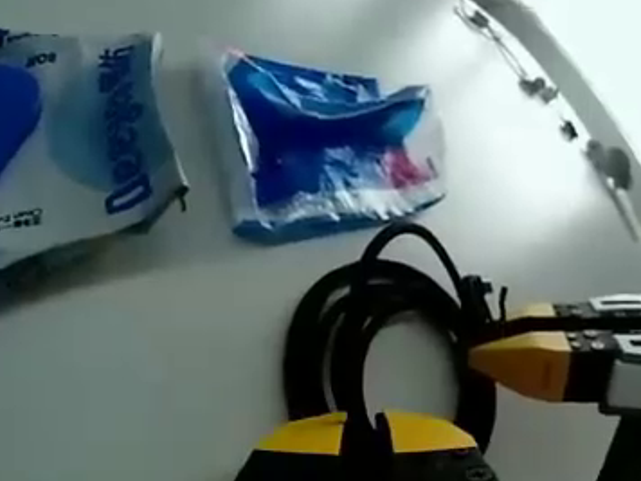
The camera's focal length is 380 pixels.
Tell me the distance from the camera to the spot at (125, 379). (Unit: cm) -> About 9.7 cm.
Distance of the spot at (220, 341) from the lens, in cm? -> About 12.0 cm.
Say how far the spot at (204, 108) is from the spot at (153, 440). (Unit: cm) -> About 14.0 cm.
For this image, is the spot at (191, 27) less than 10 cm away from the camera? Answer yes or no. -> No.
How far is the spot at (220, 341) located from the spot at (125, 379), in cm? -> About 3.5 cm.
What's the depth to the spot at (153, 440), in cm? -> About 9.2 cm.
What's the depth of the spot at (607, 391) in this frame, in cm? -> About 10.9 cm.
